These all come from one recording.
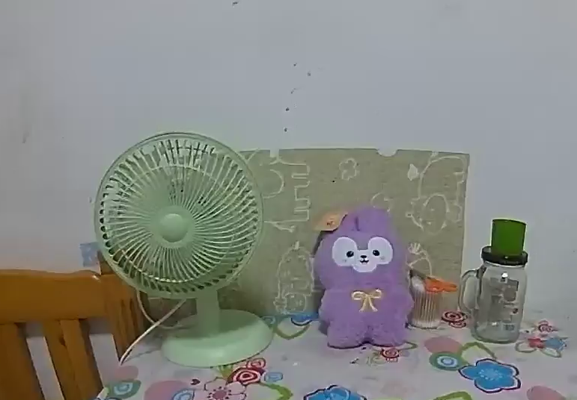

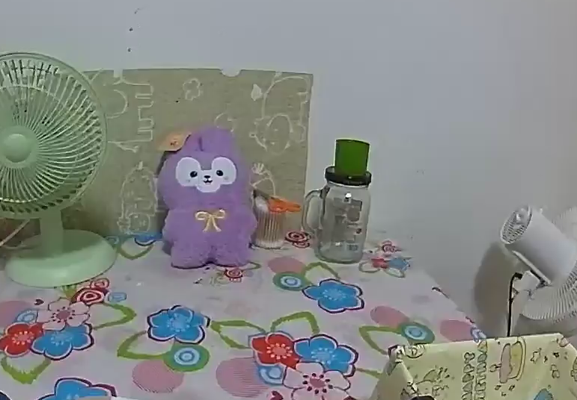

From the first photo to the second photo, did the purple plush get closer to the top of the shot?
Yes
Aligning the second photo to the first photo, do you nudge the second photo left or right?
Right
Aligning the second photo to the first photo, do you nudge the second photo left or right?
Right
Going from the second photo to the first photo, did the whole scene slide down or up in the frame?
Down
